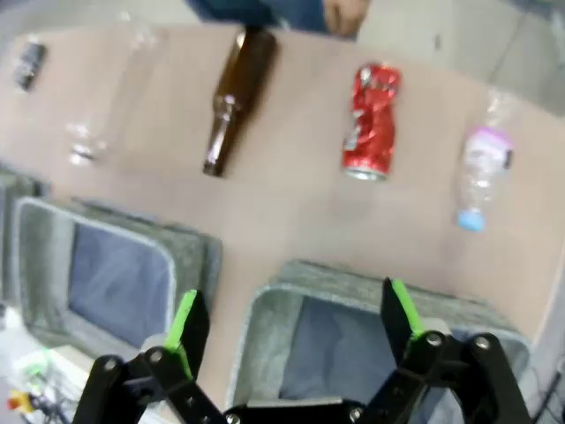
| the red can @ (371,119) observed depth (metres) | 0.326 |
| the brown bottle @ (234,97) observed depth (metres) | 0.356 |
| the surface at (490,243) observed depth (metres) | 0.336 |
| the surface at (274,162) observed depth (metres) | 0.391 |
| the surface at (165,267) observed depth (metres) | 0.412 |
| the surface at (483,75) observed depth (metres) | 1.024 |
